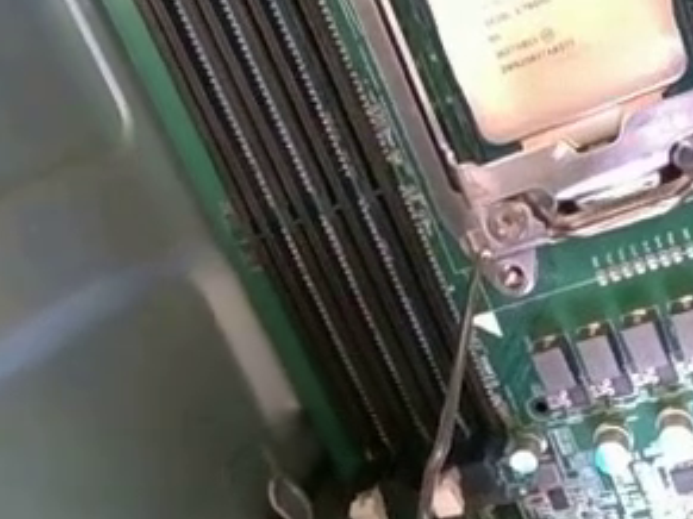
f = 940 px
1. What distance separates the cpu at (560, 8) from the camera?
I'd estimate 17.6 centimeters.
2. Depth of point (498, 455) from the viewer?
Close to 21.1 centimeters.
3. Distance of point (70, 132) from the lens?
Somewhere near 20.1 centimeters.
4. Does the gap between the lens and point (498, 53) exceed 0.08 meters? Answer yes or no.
Yes
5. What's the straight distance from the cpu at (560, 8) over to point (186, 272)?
It's about 10.2 centimeters.
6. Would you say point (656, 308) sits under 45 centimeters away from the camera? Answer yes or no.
Yes
